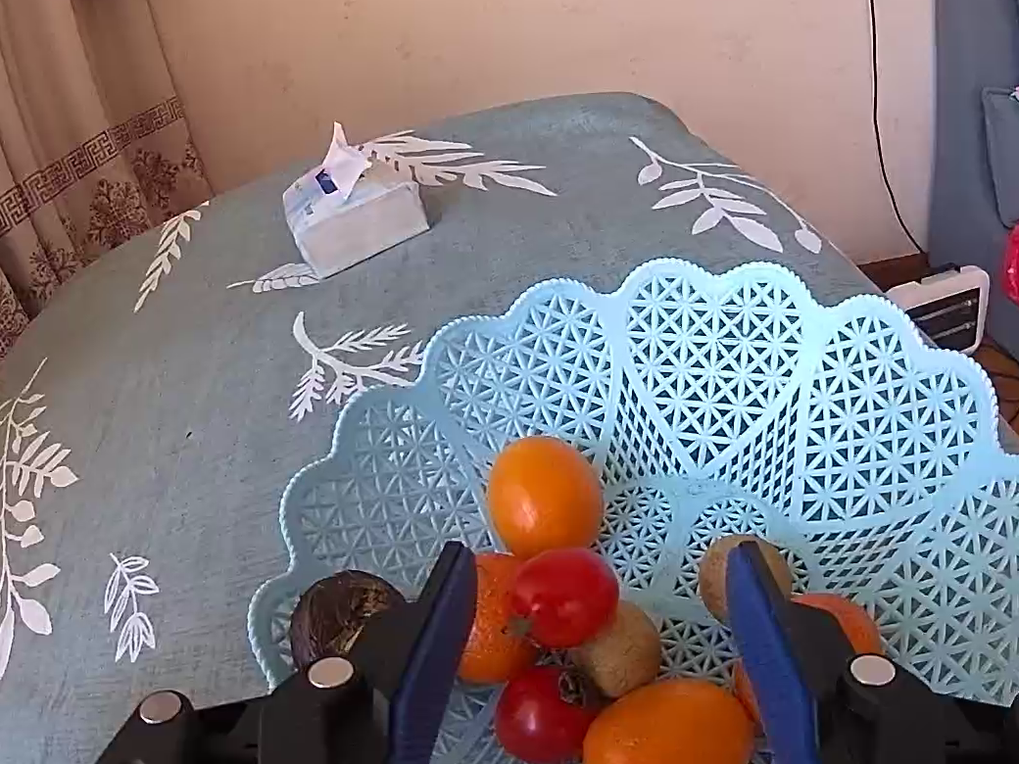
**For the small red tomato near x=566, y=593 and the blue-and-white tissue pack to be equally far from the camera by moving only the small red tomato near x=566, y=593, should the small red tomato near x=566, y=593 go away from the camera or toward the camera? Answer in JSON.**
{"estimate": "away from the camera"}

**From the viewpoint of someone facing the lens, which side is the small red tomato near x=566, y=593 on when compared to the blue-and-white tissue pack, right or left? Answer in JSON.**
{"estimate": "left"}

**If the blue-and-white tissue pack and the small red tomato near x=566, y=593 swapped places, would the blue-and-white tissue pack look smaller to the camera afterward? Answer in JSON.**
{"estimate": "no"}

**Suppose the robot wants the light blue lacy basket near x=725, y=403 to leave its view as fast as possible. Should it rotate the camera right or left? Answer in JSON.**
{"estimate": "left"}

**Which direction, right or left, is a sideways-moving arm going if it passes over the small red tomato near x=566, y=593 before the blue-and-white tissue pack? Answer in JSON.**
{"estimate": "left"}

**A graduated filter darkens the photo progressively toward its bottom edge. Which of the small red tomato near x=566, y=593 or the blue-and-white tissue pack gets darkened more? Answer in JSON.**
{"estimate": "the small red tomato"}

